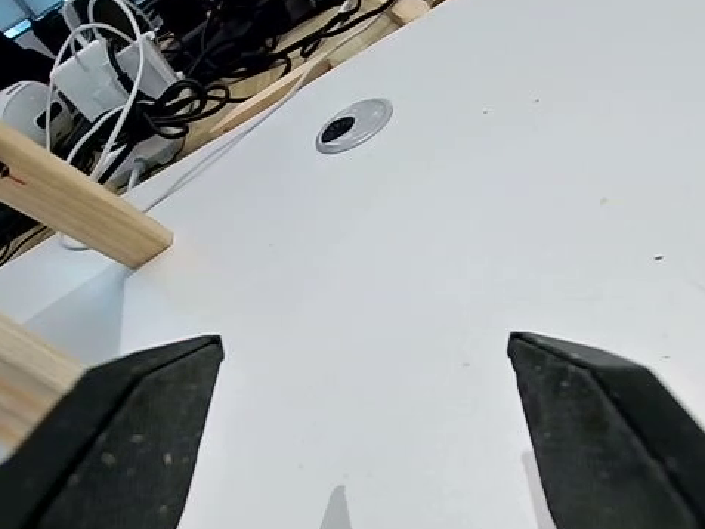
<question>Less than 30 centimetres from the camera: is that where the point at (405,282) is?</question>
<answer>yes</answer>
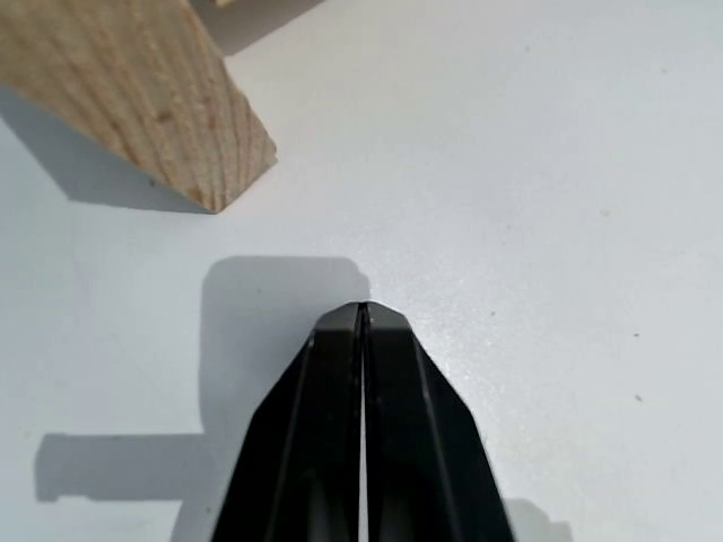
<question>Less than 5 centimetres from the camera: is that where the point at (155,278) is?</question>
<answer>no</answer>
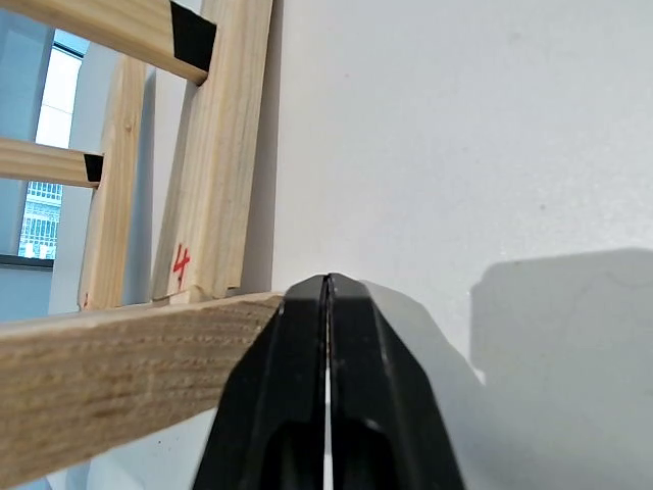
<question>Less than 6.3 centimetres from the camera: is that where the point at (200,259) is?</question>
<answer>no</answer>
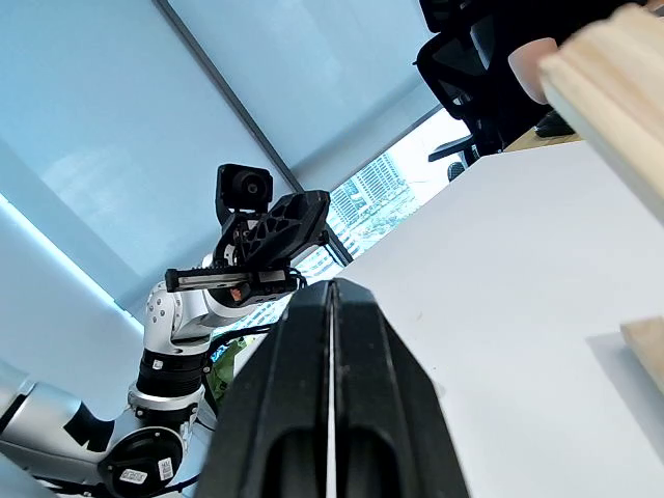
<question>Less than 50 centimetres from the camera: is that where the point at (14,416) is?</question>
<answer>yes</answer>
